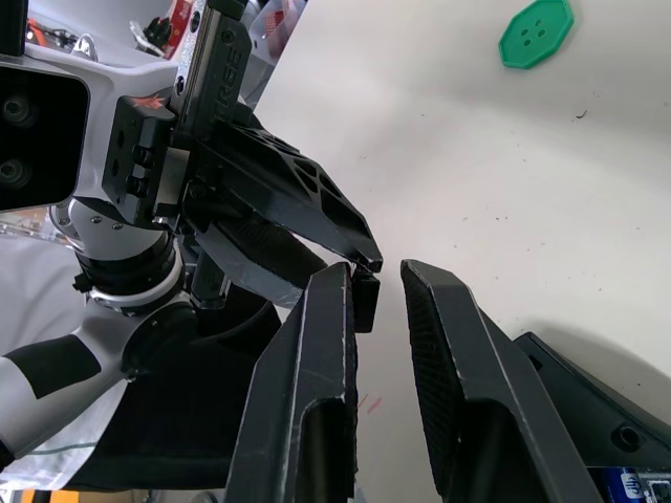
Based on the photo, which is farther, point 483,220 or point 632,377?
point 483,220

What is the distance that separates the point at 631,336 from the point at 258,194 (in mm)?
170

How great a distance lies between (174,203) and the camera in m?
0.136

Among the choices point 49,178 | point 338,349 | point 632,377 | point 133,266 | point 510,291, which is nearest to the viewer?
point 338,349

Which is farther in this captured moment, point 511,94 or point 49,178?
point 511,94

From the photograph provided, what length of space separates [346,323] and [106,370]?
1.012 ft

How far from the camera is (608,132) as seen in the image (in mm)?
207

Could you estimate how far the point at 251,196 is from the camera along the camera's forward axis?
0.121 m

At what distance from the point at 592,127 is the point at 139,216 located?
0.732 ft

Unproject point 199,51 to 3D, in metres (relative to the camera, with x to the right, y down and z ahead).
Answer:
(-0.041, -0.060, 0.125)

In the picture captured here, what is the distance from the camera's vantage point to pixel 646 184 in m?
0.187

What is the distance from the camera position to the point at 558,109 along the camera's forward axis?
0.765ft

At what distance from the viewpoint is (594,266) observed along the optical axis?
0.194 m

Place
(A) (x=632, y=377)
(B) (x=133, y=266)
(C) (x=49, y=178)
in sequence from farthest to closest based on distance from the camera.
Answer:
(B) (x=133, y=266)
(A) (x=632, y=377)
(C) (x=49, y=178)

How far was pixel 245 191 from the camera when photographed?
0.122m

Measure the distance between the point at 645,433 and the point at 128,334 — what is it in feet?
1.039

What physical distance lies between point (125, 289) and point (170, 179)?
187 mm

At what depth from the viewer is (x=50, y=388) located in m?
0.283

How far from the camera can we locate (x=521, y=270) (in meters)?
0.222

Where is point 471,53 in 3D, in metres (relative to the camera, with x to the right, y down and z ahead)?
(0.102, -0.143, 0.300)

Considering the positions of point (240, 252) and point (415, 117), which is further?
point (415, 117)

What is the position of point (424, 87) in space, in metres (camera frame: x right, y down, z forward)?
(0.074, -0.130, 0.330)

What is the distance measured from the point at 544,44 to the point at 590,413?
21.2cm
